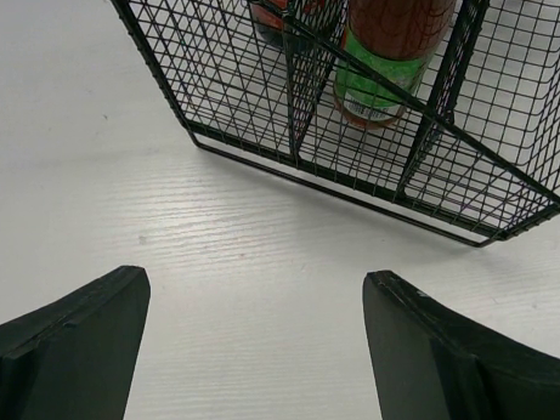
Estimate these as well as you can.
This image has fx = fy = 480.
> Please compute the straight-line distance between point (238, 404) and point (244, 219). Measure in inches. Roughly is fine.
Roughly 5 inches
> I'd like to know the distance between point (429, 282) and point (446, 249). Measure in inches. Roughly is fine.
Roughly 1 inch
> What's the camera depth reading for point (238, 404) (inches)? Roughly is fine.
Roughly 12 inches
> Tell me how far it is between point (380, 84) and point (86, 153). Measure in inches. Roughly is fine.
Roughly 10 inches
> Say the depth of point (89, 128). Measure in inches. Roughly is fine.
Roughly 15 inches
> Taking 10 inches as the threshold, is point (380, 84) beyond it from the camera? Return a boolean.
False
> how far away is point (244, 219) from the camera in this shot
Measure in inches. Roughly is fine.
Roughly 14 inches
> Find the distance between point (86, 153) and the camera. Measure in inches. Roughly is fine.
Roughly 15 inches
